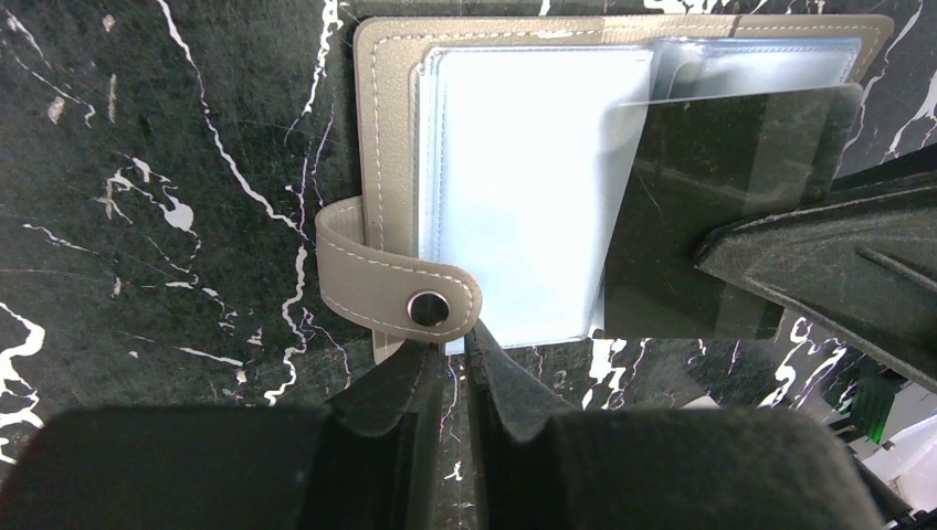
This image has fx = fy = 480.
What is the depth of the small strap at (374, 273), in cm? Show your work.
Physical size ≈ 4.1 cm
Opposite edges: (316, 232), (463, 335)
Size in pixels = √((463 - 316)² + (335 - 232)²) = 179 px
Depth = focal length · physical size / size in pixels = 480 · 4.1 / 179 = 11.0 cm
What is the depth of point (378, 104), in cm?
10.6
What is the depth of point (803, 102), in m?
0.113
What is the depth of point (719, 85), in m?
0.125
